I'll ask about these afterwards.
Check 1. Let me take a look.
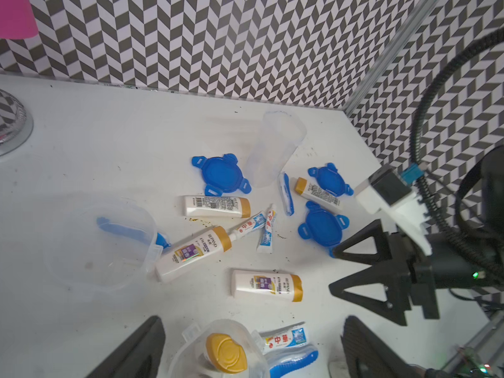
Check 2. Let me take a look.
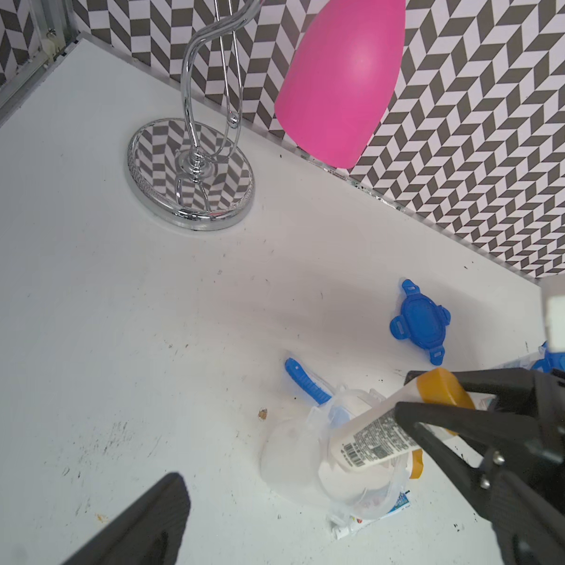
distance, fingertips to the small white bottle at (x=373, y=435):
0.139m
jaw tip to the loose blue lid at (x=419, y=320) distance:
0.421m
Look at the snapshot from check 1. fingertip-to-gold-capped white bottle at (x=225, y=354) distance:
0.121m
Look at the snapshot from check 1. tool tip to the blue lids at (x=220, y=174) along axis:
0.355m
